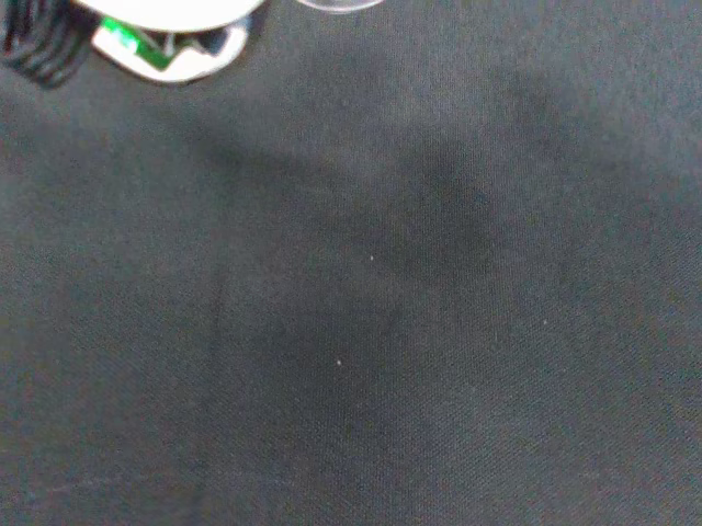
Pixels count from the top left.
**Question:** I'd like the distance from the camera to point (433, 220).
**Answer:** The estimated depth of point (433, 220) from the camera is 18.5cm.

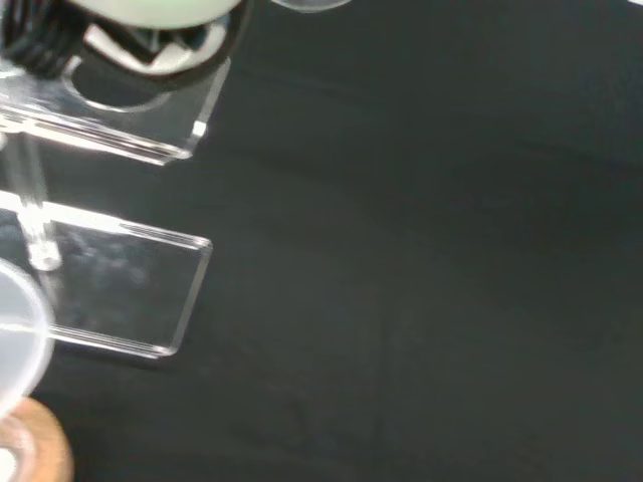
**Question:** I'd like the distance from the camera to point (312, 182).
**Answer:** The estimated depth of point (312, 182) from the camera is 52.0cm.

